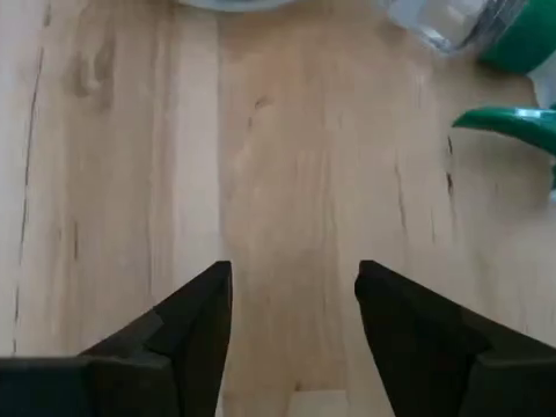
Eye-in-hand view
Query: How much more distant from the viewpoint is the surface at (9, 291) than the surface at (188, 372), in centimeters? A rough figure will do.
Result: approx. 7 centimeters
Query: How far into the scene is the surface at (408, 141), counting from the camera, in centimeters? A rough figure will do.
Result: approx. 15 centimeters
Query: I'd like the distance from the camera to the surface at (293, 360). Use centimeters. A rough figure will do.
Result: approx. 13 centimeters
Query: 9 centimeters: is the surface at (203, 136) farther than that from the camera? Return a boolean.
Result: true
